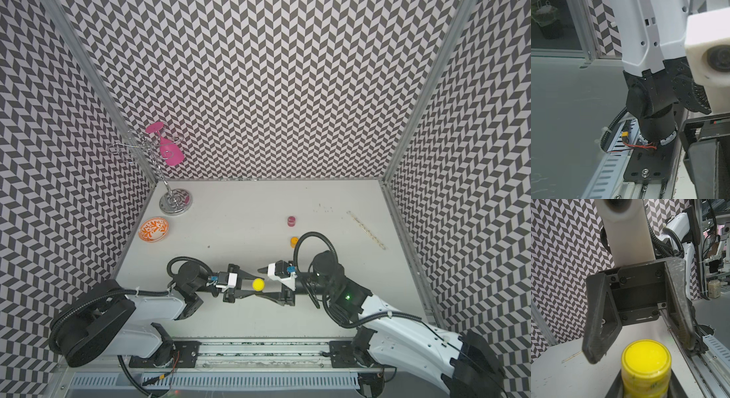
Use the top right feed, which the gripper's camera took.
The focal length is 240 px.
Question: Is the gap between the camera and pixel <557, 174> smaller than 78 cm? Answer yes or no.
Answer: yes

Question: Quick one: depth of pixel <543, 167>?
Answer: 48.5 cm

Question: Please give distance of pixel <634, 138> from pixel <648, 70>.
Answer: 17.1 cm

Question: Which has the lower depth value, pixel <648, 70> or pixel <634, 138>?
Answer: pixel <648, 70>

